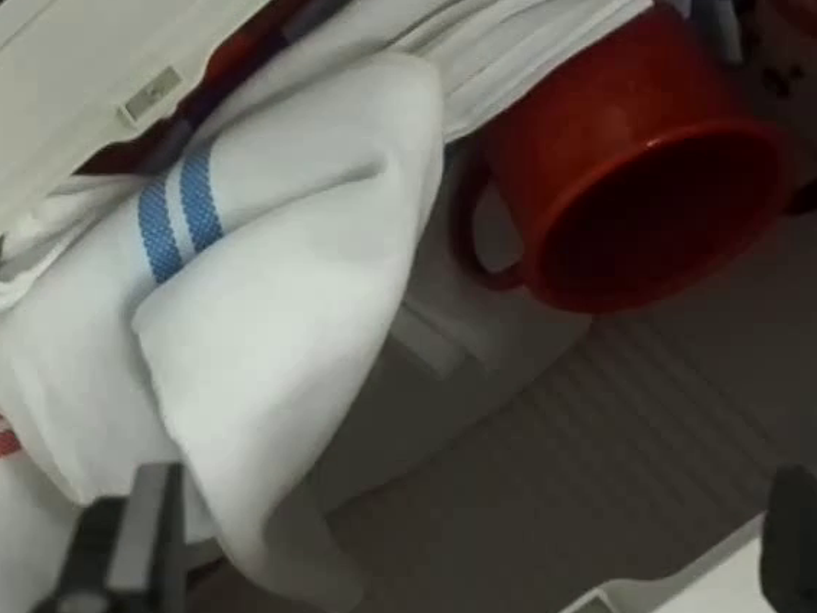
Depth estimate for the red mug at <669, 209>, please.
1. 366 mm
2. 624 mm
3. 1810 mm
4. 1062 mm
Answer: 1.
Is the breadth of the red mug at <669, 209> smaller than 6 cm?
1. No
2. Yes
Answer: 1.
